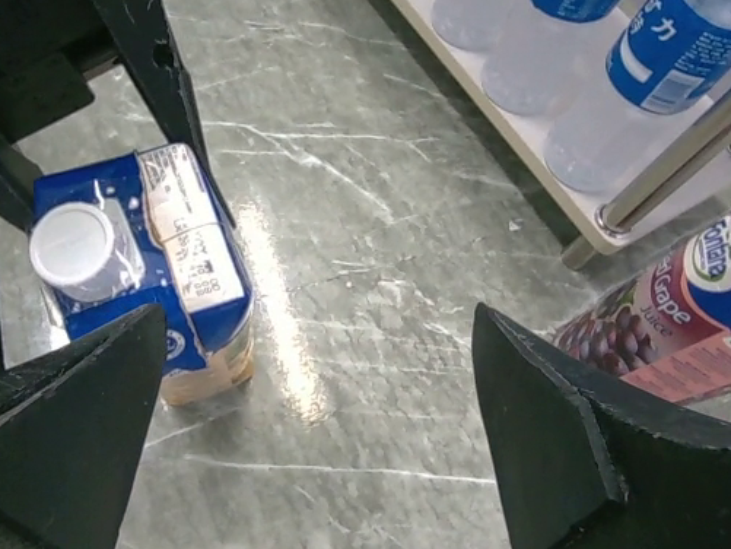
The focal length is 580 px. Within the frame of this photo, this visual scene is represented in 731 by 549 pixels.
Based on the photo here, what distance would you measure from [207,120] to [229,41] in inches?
3.95

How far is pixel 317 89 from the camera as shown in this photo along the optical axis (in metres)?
0.538

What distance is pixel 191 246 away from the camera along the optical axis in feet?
0.644

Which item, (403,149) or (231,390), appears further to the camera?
(403,149)

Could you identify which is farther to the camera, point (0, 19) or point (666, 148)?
point (666, 148)

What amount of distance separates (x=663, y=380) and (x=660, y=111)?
168 mm

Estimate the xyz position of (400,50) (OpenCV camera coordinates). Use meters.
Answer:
(0.036, -0.229, 0.579)

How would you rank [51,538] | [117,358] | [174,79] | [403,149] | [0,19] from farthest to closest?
[403,149], [174,79], [0,19], [117,358], [51,538]

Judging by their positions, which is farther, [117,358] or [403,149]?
[403,149]

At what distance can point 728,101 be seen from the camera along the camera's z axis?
0.327 m

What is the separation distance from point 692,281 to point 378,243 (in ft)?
0.793

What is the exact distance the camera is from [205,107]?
507mm

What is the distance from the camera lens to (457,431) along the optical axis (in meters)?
0.426

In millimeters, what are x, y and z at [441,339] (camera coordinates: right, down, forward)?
(59, 50, 454)

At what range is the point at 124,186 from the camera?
197 mm

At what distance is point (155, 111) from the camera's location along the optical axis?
7.92 inches

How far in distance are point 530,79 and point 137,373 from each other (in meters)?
0.411

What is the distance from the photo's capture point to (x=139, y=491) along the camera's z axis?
37.2 centimetres

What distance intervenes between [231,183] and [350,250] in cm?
11.7

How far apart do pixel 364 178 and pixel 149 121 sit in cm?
19.6

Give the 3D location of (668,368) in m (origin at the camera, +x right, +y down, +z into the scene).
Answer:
(0.167, 0.052, 0.327)

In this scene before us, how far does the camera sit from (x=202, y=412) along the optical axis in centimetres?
39.9

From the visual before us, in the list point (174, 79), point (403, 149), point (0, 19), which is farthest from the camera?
point (403, 149)
